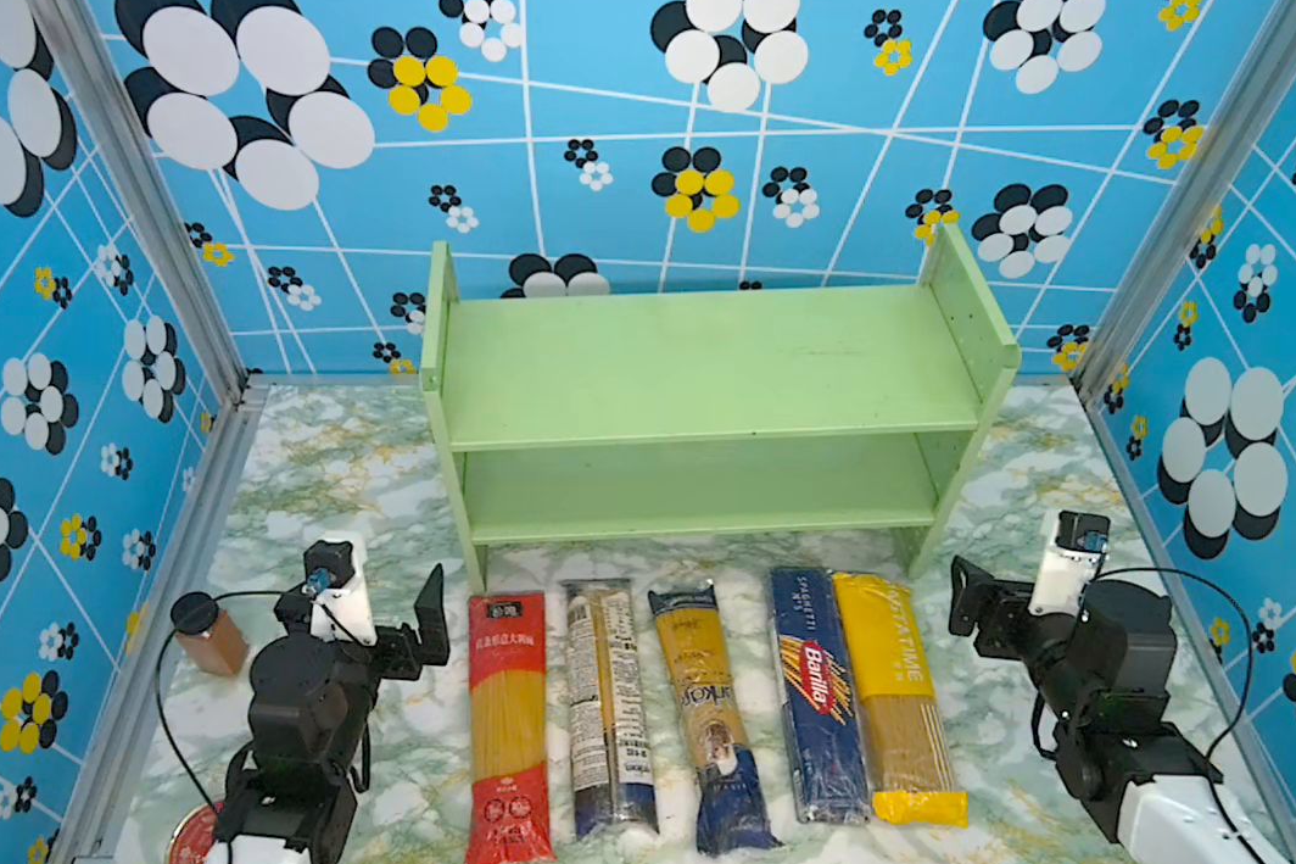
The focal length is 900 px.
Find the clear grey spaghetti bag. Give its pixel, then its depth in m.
(612, 751), 0.869 m
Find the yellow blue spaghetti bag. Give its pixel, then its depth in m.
(730, 809), 0.826 m
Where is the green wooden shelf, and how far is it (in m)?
(633, 425), 0.809 m
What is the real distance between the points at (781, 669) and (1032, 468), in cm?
45.7
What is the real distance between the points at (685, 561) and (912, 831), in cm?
36.5
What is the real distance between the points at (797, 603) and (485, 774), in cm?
36.9
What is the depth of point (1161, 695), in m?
0.639
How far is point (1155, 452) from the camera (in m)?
1.117
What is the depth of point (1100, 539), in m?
0.708
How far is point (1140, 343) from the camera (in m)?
1.153
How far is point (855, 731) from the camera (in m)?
0.885
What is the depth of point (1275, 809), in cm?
90.7
